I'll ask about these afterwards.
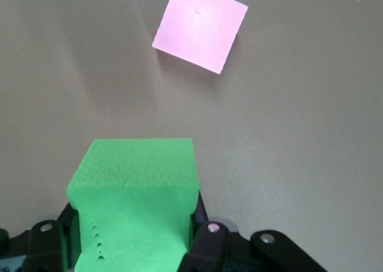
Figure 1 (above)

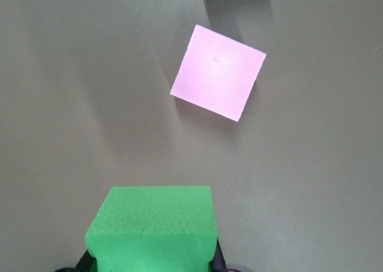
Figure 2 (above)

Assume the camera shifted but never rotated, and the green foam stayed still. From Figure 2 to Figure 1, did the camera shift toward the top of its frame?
no

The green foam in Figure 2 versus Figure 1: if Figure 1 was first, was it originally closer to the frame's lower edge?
no

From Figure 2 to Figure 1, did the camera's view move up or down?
down

